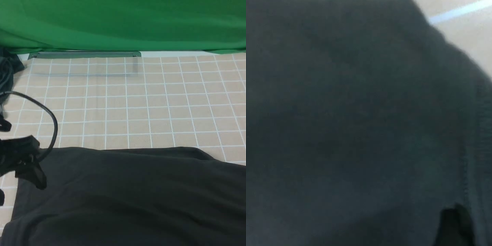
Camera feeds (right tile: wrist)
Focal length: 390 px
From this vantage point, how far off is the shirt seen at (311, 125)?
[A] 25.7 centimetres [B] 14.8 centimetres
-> B
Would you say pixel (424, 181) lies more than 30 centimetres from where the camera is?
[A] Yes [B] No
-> B
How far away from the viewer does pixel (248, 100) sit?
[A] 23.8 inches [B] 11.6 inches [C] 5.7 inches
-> C
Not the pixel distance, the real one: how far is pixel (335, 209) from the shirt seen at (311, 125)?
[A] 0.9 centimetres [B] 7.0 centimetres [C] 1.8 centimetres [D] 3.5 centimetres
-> D
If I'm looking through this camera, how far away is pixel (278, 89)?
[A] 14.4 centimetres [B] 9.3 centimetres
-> A
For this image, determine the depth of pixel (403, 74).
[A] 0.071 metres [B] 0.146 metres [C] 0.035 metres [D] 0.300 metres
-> B
